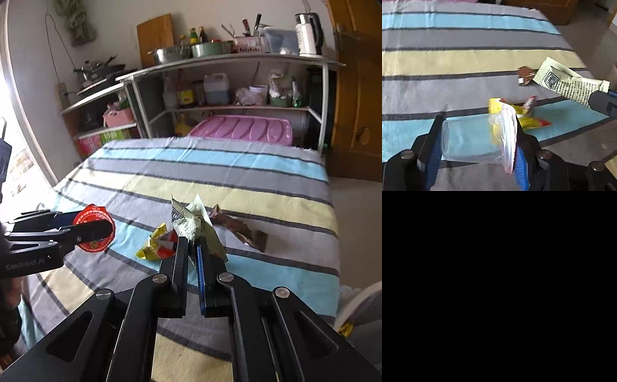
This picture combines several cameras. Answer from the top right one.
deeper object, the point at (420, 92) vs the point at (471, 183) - The point at (420, 92)
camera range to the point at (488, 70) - 23.7 centimeters
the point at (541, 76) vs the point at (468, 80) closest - The point at (541, 76)
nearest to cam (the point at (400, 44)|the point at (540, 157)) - The point at (540, 157)
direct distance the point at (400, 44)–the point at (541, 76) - 19.1 centimeters
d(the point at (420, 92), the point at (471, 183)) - 11.0 centimeters
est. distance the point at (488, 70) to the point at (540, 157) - 17.0 centimeters
